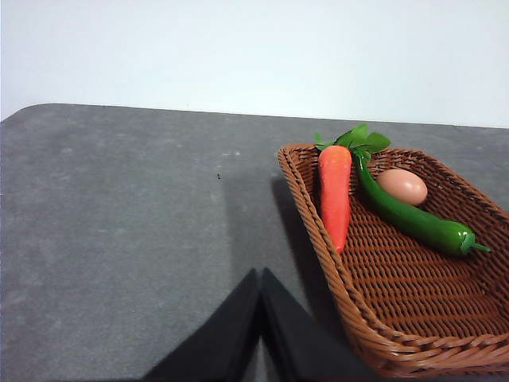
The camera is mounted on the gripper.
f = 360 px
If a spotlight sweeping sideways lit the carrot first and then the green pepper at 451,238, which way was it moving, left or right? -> right
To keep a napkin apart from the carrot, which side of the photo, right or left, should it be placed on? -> left
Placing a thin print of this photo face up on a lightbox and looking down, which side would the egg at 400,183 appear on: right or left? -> right
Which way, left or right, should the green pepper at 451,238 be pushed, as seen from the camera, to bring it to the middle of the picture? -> left
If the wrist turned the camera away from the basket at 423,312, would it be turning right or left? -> left
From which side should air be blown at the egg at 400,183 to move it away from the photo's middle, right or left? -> left
